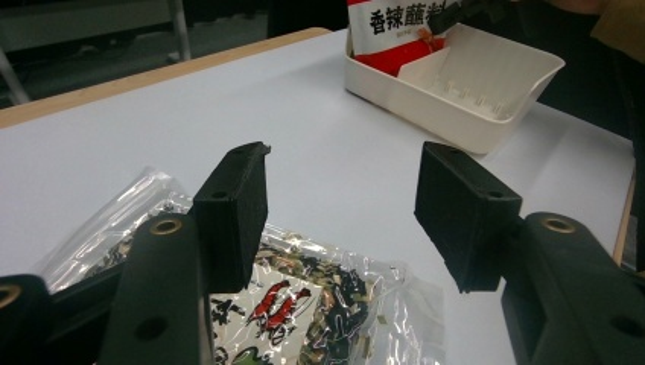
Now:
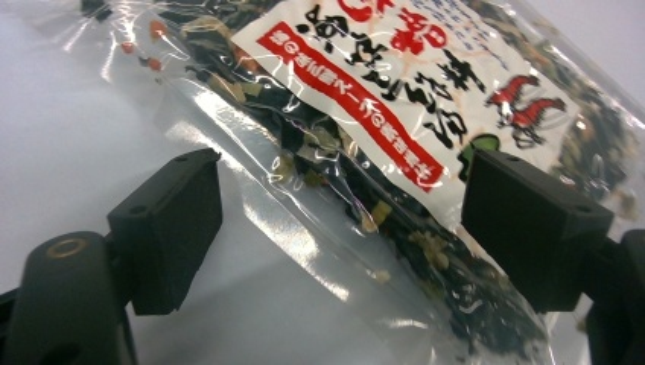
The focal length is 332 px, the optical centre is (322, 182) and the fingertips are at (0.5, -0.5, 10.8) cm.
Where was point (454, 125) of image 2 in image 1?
[218, 357]
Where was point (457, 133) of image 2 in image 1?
[220, 361]
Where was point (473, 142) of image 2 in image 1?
[234, 362]
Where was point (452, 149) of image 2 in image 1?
out of view
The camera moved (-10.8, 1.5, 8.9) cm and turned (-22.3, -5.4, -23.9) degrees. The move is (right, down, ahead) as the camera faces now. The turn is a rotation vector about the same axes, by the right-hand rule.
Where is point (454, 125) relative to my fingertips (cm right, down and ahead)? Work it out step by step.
Same point in image 1: (218, 357)
Lens distortion: small
Corrected for the turn = (218, 357) rotated by (22.3, 5.4, 23.9) degrees = (229, 172)
Disparity in x = 229 - 454 = -225 px
Pixels from centre = 229 - 322 = -93 px
Depth = (focal length * move right - pixels from centre * move ahead) / disparity = (332 * (-10.8) - (-93) * 8.9) / (-225) = (-3585.6 - (-827.7)) / (-225) = -2757.9 / (-225) = 12.3 cm
Right of the camera = (x - centre x) * depth / focal length = (454 - 322) * 12.3 / 332 = 4.9 cm
Down from the camera = (y - centre y) * depth / focal length = (125 - 182) * 12.3 / 332 = -2.1 cm
Offset = (right, down, depth) - fingertips = (4.9, -2.1, 12.3) - (0.5, -0.5, 10.8) = (4.4, -1.6, 1.5) cm
Would the fingertips close on that exact spot? no
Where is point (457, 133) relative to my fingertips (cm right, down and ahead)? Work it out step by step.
Same point in image 1: (220, 361)
Lens distortion: small
Corrected for the turn = (220, 361) rotated by (22.3, 5.4, 23.9) degrees = (230, 176)
Disparity in x = 230 - 457 = -227 px
Pixels from centre = 230 - 322 = -92 px
Depth = (focal length * move right - pixels from centre * move ahead) / disparity = (332 * (-10.8) - (-92) * 8.9) / (-227) = (-3585.6 - (-818.8)) / (-227) = -2766.8 / (-227) = 12.2 cm
Right of the camera = (x - centre x) * depth / focal length = (457 - 322) * 12.2 / 332 = 5.0 cm
Down from the camera = (y - centre y) * depth / focal length = (133 - 182) * 12.2 / 332 = -1.8 cm
Offset = (right, down, depth) - fingertips = (5.0, -1.8, 12.2) - (0.5, -0.5, 10.8) = (4.5, -1.3, 1.4) cm
Would the fingertips close on that exact spot? no
